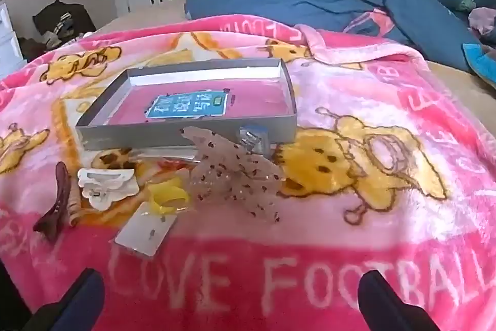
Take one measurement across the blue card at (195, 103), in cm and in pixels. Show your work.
Physical size ≈ 12.7 cm
Edges: (149, 107), (226, 102)
Apparent size = √((226 - 149)² + (107 - 102)²) = 77 px
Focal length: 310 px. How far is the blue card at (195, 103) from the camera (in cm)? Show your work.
Distance = focal length · physical size / apparent size = 310 · 12.7 / 77 = 51.1 cm
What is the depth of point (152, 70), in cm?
56.6
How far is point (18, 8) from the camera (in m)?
1.64
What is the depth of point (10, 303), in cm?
23.2
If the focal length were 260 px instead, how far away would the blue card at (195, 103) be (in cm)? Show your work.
Distance = focal length · physical size / apparent size = 260 · 12.7 / 77 = 42.9 cm
